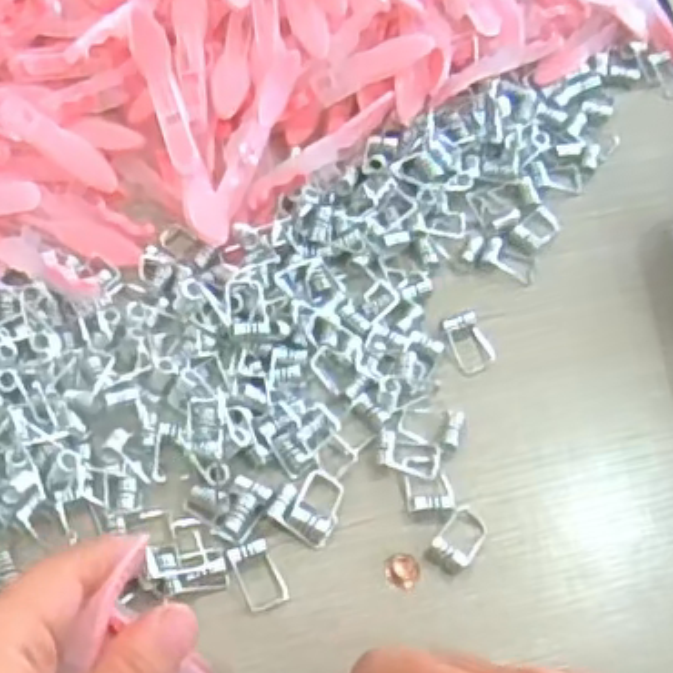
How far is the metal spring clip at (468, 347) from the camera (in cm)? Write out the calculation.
Opposite edges: (452, 315), (482, 372)
Physical size ≈ 2.4 cm
Apparent size = √((482 − 452)² + (372 − 315)²) = 64 px
Focal length ≈ 1030 px
Distance from the camera = focal length × physical size ÷ apparent size = 1030 × 2.4 ÷ 64 = 38.6 cm
